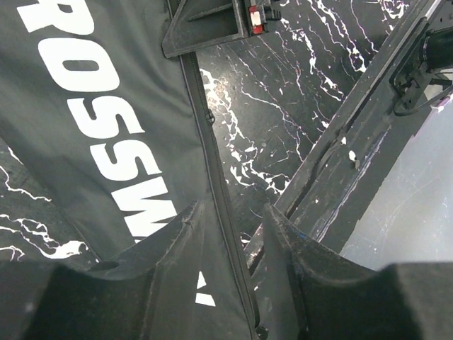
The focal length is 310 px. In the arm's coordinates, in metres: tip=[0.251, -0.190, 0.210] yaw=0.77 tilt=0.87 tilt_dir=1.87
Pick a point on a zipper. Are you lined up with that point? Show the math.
Zipper: pixel (201, 100)
Going straight down, the gripper lands at: (146, 168)
Error right in the image ≈ 0.060 m
Error up in the image ≈ 0.072 m
Image right, in the arm's axes = (cos(yaw), sin(yaw)) = (cos(0.77), sin(0.77)) = (0.718, 0.696)
Image up, in the arm's axes = (-sin(yaw), cos(yaw)) = (-0.696, 0.718)
Move = error right × image right + error up × image up = 0.060 × (0.718, 0.696) + 0.072 × (-0.696, 0.718) = (-0.007, 0.093) m
Target = tip + move = (0.251, -0.190) + (-0.007, 0.093) = (0.244, -0.097) m
Length of the move = √((-0.007)² + 0.093²) = 0.093 m
Lined up (within 0.02 m)? 0.093 ≥ 0.02, so no
